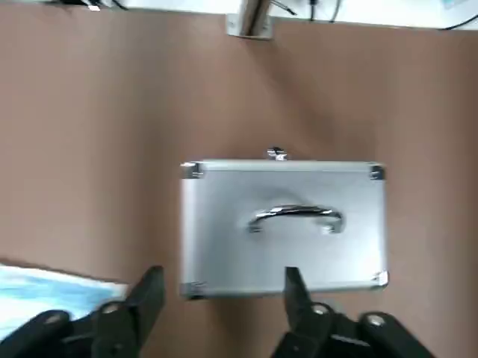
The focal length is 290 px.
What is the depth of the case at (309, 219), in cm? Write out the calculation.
True size ≈ 24.2 cm
Opposite edges: (181, 227), (384, 215)
Size in pixels = sqrt((384 - 181)^2 + (227 - 215)^2) = 203 px
Depth = focal length * true size / size in pixels = 290 * 24.2 / 203 = 34.6 cm
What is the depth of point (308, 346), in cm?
7.7
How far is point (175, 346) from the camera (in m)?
0.460
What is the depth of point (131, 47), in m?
0.472
